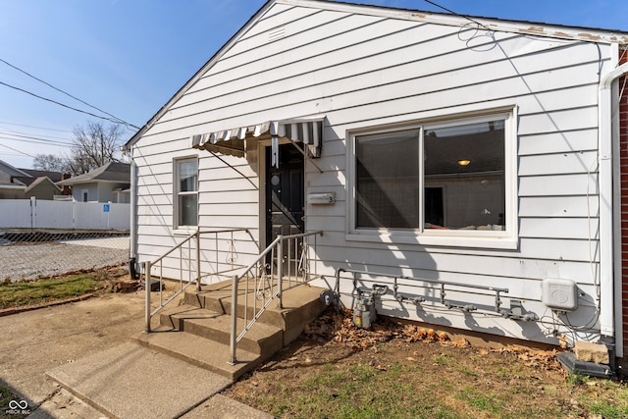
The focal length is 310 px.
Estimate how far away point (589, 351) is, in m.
2.734
